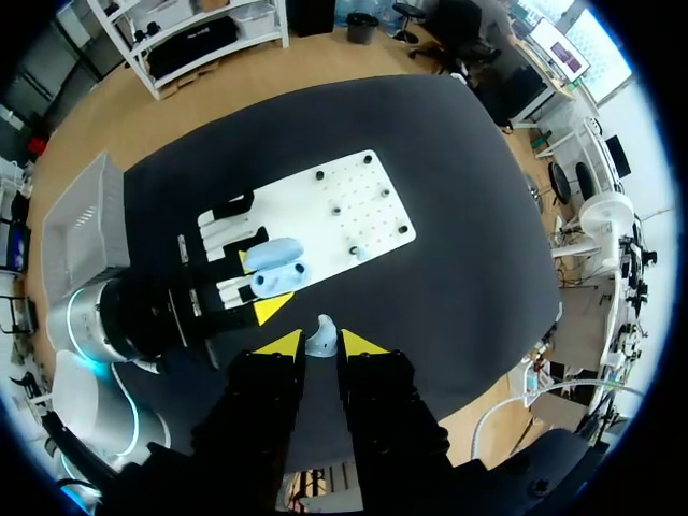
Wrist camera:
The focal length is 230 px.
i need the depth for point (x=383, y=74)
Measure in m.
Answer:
approximately 1.240 m
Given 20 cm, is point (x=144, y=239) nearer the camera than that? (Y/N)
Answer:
N
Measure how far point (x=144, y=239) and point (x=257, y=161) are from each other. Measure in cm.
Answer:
approximately 24.3 cm
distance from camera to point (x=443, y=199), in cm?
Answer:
approximately 34.0 cm
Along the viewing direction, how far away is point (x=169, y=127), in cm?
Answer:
approximately 111.5 cm
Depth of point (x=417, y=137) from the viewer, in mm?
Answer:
approximately 354 mm
